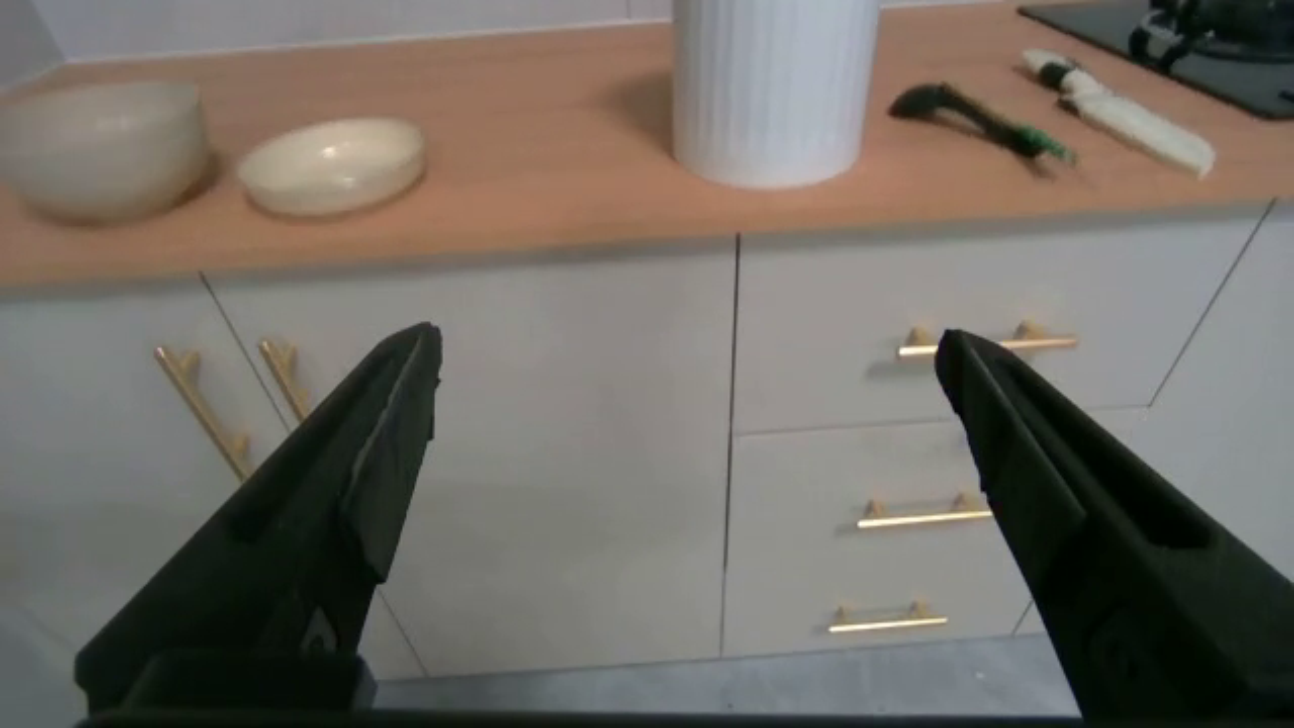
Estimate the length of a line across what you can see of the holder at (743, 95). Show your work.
Actual span ≈ 13.4 cm
Edges: (674, 95), (866, 95)
Span in the image = 866 − 674 = 192 px
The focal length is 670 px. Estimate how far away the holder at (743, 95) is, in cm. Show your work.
Distance = focal length × actual span ÷ span in the image = 670 × 13.4 ÷ 192 = 46.8 cm
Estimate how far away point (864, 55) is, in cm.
44.0
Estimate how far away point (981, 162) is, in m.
0.503
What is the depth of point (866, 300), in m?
0.522
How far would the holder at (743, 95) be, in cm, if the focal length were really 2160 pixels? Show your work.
Distance = focal length × actual span ÷ span in the image = 2160 × 13.4 ÷ 192 = 150.8 cm
